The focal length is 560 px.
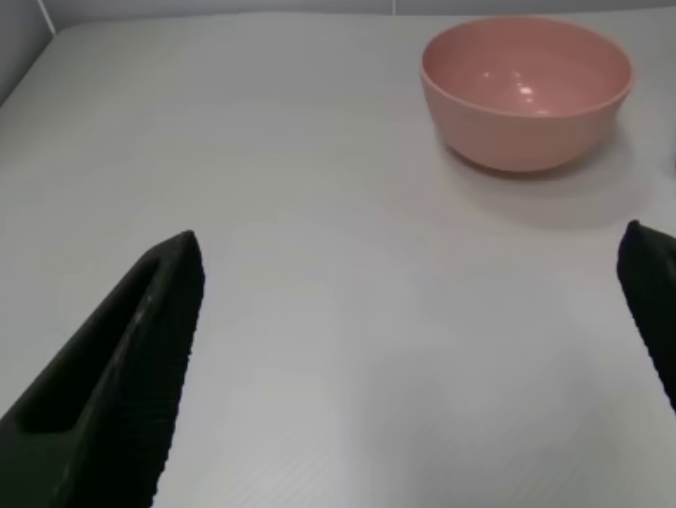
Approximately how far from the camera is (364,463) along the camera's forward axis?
0.855 feet

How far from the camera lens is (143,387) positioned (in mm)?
90

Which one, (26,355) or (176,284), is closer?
(176,284)

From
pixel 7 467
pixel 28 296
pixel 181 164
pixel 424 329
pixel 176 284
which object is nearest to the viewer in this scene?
pixel 7 467

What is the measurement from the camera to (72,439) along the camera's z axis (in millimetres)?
74

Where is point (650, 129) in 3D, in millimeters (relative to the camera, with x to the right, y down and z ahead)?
(253, -100, 441)

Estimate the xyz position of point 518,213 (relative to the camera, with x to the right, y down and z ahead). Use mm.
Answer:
(124, -28, 379)

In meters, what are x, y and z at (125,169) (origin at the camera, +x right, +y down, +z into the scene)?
(-0.165, -0.066, 0.448)

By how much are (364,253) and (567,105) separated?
205 millimetres

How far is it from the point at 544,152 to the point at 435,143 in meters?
0.102

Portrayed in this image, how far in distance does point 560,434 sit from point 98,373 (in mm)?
239

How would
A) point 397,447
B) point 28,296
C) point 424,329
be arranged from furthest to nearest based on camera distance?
point 28,296 → point 424,329 → point 397,447

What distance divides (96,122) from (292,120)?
0.174m

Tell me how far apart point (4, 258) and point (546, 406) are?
351 mm

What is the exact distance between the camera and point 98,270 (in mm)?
367

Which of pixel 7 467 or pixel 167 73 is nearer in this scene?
pixel 7 467

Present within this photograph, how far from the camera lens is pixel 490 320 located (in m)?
0.315

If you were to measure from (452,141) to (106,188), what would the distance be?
0.258 m

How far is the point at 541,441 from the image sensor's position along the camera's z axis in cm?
26.2

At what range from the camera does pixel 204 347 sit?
31.6 cm

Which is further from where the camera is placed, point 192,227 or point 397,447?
point 192,227

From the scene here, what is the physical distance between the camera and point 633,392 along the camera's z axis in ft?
0.907

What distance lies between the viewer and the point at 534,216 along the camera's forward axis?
1.232 ft
